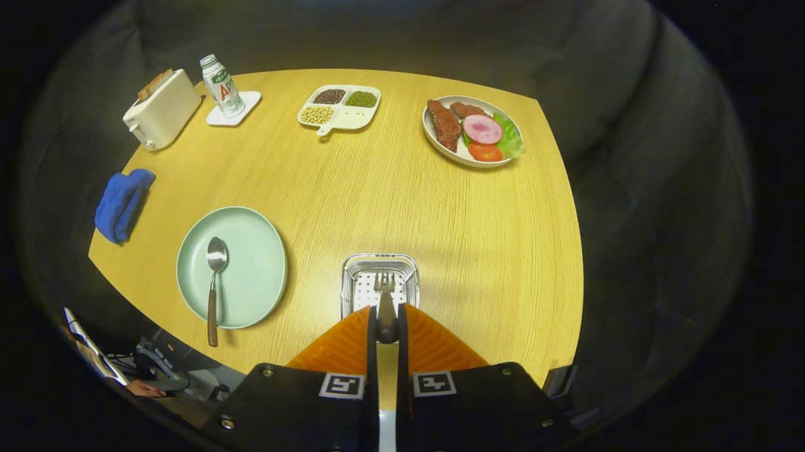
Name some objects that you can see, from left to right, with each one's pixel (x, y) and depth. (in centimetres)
1. white coaster: [215, 117], 48.4 cm
2. spoon: [217, 253], 31.4 cm
3. white bottle: [220, 85], 39.9 cm
4. light green plate: [252, 282], 30.6 cm
5. plate of food: [330, 107], 47.3 cm
6. white divided dish: [346, 117], 45.6 cm
7. white divided dish: [462, 156], 41.4 cm
8. plate of food: [467, 130], 41.7 cm

